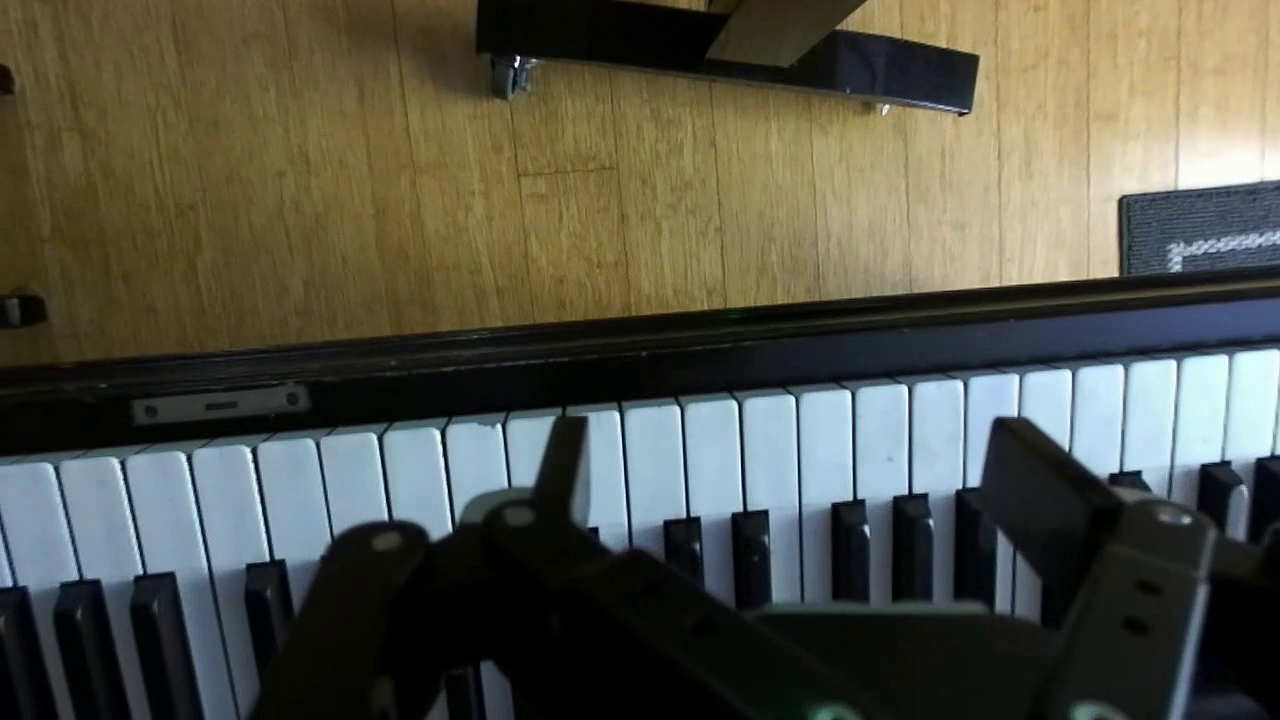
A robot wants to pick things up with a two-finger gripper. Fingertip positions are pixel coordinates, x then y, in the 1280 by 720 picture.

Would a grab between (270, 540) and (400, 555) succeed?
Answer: No

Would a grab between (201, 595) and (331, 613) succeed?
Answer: Yes

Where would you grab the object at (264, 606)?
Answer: [[225, 613], [313, 607]]

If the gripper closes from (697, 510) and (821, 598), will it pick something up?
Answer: No

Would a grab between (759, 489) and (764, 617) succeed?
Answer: Yes

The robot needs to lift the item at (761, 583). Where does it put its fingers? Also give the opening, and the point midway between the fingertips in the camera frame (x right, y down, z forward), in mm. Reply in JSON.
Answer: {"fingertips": [[754, 498], [754, 611]], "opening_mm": 49, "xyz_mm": [45, 79, 298]}

